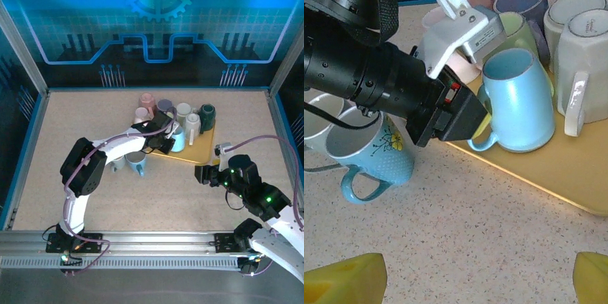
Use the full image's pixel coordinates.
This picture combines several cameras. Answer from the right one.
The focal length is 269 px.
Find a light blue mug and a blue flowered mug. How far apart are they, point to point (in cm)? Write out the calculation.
Light blue mug: at (518, 102), depth ≈ 28.3 cm
Blue flowered mug: at (371, 154), depth ≈ 30.6 cm
Difference in the image plane ≈ 17.3 cm
Depth difference = 30.6 - 28.3 = 2.3 cm
Distance = √(difference in the image plane² + depth difference²) = √(17.3² + 2.3²) = 17.5 cm
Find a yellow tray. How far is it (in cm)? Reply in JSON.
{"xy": [597, 171], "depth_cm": 30.8}
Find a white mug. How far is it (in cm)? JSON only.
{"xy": [590, 61], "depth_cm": 27.6}
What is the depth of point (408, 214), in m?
0.36
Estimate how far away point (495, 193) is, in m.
0.34
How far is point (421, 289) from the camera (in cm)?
30.3
